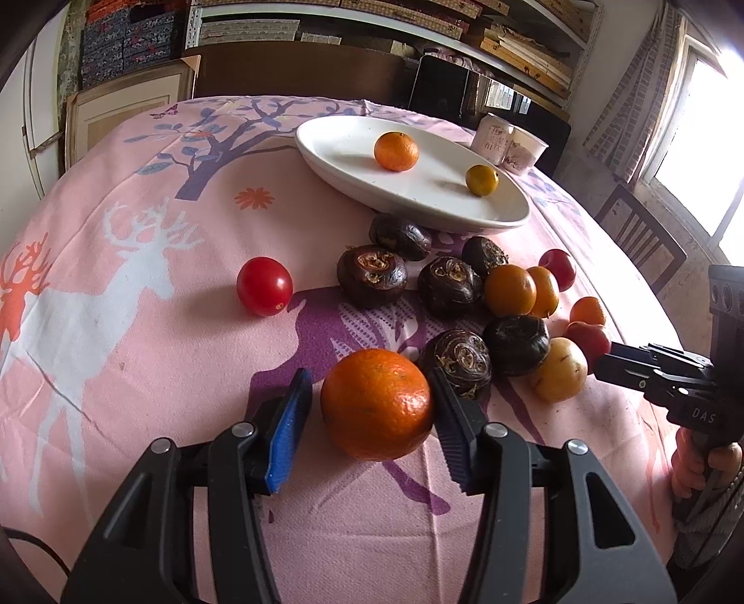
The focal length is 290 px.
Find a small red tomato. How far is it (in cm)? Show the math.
Location: (264, 282)
Edge pixels: (244, 305), (284, 266)
Apparent size = √((284 − 244)² + (305 − 266)²) = 56 px
Real size ≈ 2.7 cm
Depth = focal length × real size ÷ apparent size = 290 × 2.7 ÷ 56 = 14.0 cm
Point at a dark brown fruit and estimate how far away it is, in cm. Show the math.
Location: (450, 290)
Edge pixels: (436, 259), (464, 314)
Apparent size = √((464 − 436)² + (314 − 259)²) = 62 px
Real size ≈ 3.8 cm
Depth = focal length × real size ÷ apparent size = 290 × 3.8 ÷ 62 = 17.8 cm
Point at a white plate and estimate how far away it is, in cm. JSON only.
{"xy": [430, 193], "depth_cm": 26.8}
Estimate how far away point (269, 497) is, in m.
0.090
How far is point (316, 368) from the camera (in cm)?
13.3
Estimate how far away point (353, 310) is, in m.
0.161
